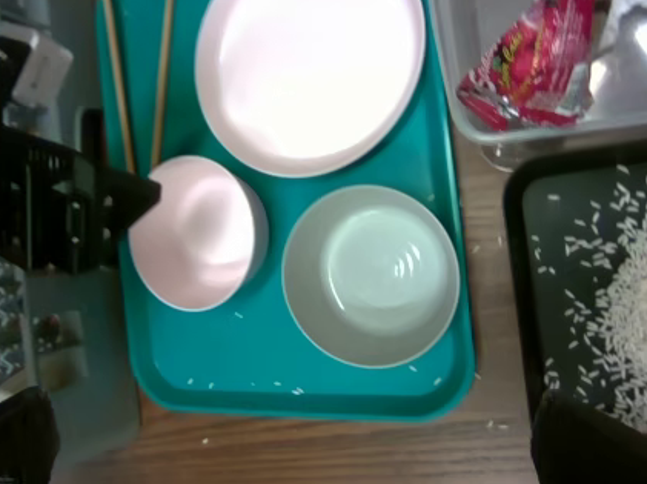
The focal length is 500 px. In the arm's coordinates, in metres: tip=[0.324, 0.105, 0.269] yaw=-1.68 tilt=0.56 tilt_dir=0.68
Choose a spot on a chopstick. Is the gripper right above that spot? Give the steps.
Chopstick: at (123, 126)
Where the gripper would land: (454, 272)
Gap right in the image: about -0.294 m
Gap up in the image: about 0.117 m
Image right, in the arm's axes = (cos(yaw), sin(yaw)) = (cos(-1.68), sin(-1.68)) = (-0.109, -0.994)
Image up, in the arm's axes = (-sin(yaw), cos(yaw)) = (0.994, -0.109)
Move = gap right * image right + gap up * image up = -0.294 * (-0.109, -0.994) + 0.117 * (0.994, -0.109) = (0.148, 0.279) m
Goal = tip + move = (0.324, 0.105) + (0.148, 0.279) = (0.472, 0.384) m
Distance to move = sqrt(0.148^2 + 0.279^2) = 0.316 m
Lined up (within 0.02 m)? 0.316 >= 0.02, so no
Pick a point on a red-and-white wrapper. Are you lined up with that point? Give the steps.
Red-and-white wrapper: at (523, 89)
Where the gripper would land: (454, 272)
Gap right in the image: about 0.039 m
Gap up in the image: about 0.099 m
Image right, in the arm's axes = (cos(yaw), sin(yaw)) = (cos(-1.68), sin(-1.68)) = (-0.109, -0.994)
Image up, in the arm's axes = (-sin(yaw), cos(yaw)) = (0.994, -0.109)
Move = gap right * image right + gap up * image up = 0.039 * (-0.109, -0.994) + 0.099 * (0.994, -0.109) = (0.094, -0.050) m
Goal = tip + move = (0.324, 0.105) + (0.094, -0.050) = (0.418, 0.055) m
Distance to move = sqrt(0.094^2 + (-0.050)^2) = 0.106 m
Lined up (within 0.02 m)? 0.106 >= 0.02, so no
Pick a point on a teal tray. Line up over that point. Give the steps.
Teal tray: at (226, 358)
Where the gripper would land: (454, 272)
Gap right in the image: about -0.188 m
Gap up in the image: about -0.087 m
Image right, in the arm's axes = (cos(yaw), sin(yaw)) = (cos(-1.68), sin(-1.68)) = (-0.109, -0.994)
Image up, in the arm's axes = (-sin(yaw), cos(yaw)) = (0.994, -0.109)
Move = gap right * image right + gap up * image up = -0.188 * (-0.109, -0.994) + (-0.087) * (0.994, -0.109) = (-0.066, 0.196) m
Goal = tip + move = (0.324, 0.105) + (-0.066, 0.196) = (0.258, 0.301) m
Distance to move = sqrt((-0.066)^2 + 0.196^2) = 0.207 m
Lined up already (within 0.02 m)? 0.207 >= 0.02, so no
